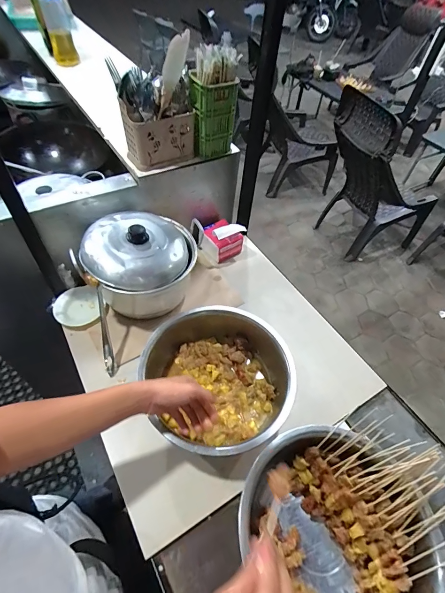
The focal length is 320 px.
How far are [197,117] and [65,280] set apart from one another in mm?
516

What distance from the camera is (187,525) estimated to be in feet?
1.796

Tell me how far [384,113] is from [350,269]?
1.060m

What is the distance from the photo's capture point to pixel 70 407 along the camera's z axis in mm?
425

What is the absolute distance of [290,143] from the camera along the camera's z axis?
2.558 metres

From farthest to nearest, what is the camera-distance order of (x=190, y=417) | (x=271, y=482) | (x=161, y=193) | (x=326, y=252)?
1. (x=326, y=252)
2. (x=161, y=193)
3. (x=190, y=417)
4. (x=271, y=482)

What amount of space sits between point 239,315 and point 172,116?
1.545 feet

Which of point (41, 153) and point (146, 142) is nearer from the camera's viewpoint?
point (146, 142)

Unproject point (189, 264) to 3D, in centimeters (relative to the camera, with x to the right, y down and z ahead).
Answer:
(-7.6, -7.4, 73.7)

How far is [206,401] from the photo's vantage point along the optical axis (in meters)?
0.498

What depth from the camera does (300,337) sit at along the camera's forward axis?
32.34 inches

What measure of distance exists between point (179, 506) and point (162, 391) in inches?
10.07

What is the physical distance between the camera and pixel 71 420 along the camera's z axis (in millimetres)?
422

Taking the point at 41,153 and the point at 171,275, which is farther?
the point at 41,153

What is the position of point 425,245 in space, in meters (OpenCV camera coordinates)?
(1.478, -0.372, 2.301)

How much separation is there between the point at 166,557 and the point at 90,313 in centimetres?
52.9

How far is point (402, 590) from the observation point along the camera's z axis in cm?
46.2

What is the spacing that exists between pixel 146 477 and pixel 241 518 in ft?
0.682

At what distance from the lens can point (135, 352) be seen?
28.74 inches

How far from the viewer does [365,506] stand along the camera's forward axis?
0.528 m

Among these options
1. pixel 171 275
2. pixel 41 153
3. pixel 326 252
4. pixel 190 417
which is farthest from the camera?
pixel 326 252

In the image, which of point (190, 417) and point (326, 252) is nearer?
point (190, 417)

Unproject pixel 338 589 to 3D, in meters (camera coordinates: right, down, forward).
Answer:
(0.184, 0.468, 0.502)
